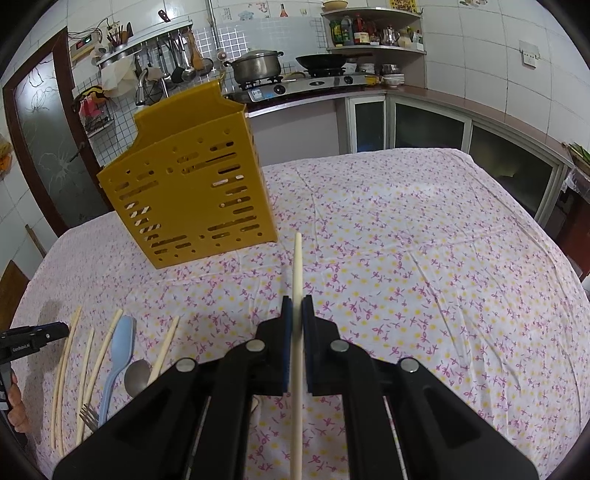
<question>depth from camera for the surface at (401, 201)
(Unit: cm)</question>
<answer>24.2 centimeters.</answer>
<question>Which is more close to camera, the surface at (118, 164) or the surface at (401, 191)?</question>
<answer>The surface at (118, 164).</answer>
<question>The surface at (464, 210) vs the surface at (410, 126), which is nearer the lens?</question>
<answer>The surface at (464, 210).</answer>
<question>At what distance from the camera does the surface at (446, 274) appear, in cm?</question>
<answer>16.1 centimeters.</answer>
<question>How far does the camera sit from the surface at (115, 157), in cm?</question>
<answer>101.6 centimeters.</answer>
